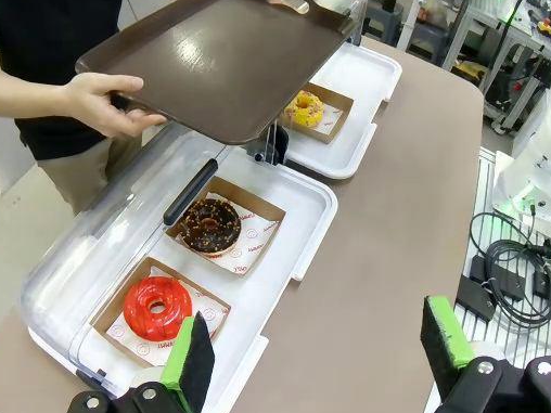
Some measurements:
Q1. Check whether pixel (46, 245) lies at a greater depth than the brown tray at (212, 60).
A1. Yep.

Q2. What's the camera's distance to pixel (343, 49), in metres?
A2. Its depth is about 0.937 metres.

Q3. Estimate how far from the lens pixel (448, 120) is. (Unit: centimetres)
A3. The depth is 84.8 centimetres.

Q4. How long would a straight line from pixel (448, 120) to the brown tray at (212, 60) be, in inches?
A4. About 23.1 inches.

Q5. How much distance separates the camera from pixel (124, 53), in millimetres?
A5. Depth: 520 millimetres.

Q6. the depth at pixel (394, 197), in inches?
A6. Estimated at 27.4 inches.

